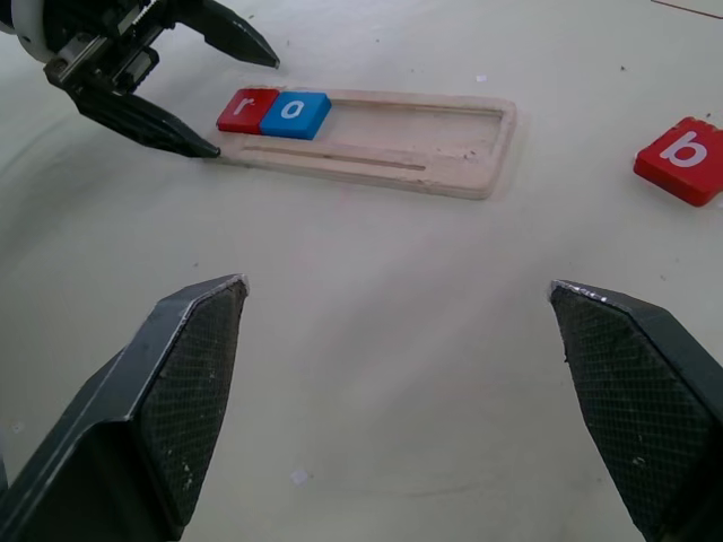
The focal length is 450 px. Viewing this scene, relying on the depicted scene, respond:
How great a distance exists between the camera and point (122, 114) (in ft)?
0.783

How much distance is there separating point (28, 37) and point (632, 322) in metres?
0.293

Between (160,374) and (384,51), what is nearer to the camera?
(160,374)

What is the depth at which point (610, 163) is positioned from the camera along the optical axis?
7.64 inches

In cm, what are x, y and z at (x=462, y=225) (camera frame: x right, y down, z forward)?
(4.7, -2.0, 19.4)

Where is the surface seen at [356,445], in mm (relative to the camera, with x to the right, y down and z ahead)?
(0, 61, 155)

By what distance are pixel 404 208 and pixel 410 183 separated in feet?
0.042

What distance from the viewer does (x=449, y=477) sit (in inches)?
5.49

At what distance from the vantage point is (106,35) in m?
0.225

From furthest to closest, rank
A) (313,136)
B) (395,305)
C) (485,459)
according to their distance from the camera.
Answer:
(313,136)
(395,305)
(485,459)

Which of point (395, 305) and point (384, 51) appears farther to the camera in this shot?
point (384, 51)

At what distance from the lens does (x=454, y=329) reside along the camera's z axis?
166 mm

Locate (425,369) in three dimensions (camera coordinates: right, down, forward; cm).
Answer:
(2.5, 3.6, 16.1)

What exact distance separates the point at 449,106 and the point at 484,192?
0.068 meters

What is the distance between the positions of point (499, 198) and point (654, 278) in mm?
69

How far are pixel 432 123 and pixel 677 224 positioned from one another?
0.409 feet

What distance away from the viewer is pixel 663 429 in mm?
65

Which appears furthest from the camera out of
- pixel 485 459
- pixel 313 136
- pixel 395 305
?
pixel 313 136

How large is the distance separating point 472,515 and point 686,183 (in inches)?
5.82

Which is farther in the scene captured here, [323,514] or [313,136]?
[313,136]

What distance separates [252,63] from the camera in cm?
30.4

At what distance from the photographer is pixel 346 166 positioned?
0.229m

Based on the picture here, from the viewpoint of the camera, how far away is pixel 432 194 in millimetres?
209
